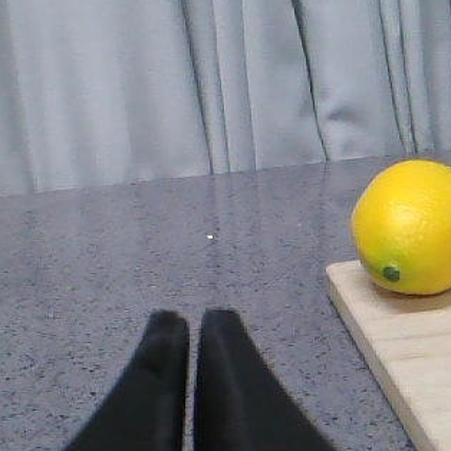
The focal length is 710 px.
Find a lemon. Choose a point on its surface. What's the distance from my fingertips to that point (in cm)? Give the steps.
Where the fingertips would meet: at (192, 360), depth ≈ 11.6 cm
Lemon: at (418, 220), depth ≈ 34.9 cm
Forward = object depth - fingertip depth = 34.9 - 11.6 = 23.3 cm
Right of the fingertips ≈ 11.0 cm
Down from the fingertips ≈ -0.3 cm
Total distance = sqrt(forward^2 + right^2 + down^2) = sqrt(23.3^2 + 11.0^2 + (-0.3)^2) = 25.8 cm
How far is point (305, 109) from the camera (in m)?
0.747
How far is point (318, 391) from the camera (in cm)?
33.0
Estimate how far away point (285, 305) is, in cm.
42.5
